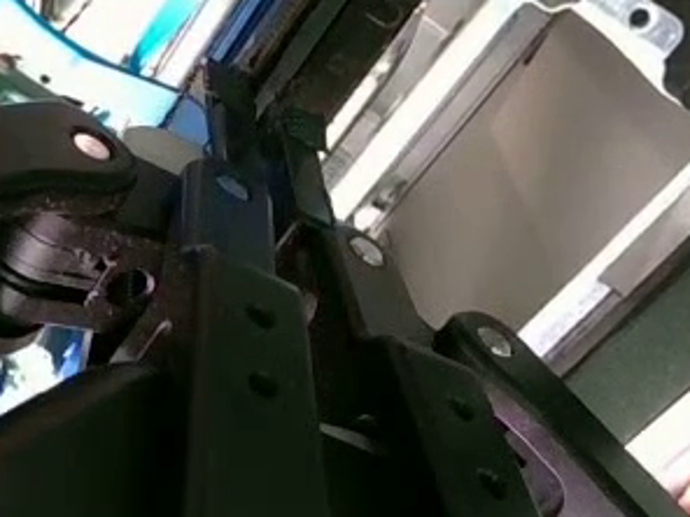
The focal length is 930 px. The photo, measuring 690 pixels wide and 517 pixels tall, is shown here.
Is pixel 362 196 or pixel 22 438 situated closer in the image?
pixel 22 438

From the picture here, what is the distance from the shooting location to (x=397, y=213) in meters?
0.342

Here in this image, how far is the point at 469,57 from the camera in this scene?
0.531 feet

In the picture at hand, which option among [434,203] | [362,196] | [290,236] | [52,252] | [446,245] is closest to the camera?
[52,252]

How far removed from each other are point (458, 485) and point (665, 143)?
0.346 feet

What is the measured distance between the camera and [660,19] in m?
0.155

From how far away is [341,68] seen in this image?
6.39 inches

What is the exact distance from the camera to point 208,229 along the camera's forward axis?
0.356 ft

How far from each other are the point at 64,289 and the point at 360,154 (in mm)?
75

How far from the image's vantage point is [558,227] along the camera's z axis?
0.680 feet

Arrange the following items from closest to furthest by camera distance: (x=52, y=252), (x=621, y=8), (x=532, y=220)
(x=52, y=252), (x=621, y=8), (x=532, y=220)

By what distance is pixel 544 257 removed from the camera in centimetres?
20.2

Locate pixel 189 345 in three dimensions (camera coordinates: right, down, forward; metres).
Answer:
(-0.015, 0.008, 0.086)

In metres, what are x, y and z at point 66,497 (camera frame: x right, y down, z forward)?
(-0.022, 0.019, 0.071)

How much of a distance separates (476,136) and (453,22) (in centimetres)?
15.0

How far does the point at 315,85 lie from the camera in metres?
0.164

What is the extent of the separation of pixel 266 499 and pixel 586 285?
109 mm

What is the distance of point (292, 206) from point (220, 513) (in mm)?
70

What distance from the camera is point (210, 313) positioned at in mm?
90

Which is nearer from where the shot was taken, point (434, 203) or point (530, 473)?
point (530, 473)

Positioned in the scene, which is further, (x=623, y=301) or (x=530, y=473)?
(x=623, y=301)

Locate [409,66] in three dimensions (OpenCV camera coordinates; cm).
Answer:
(1.1, -3.4, 16.6)

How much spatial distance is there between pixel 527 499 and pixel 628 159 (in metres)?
0.110
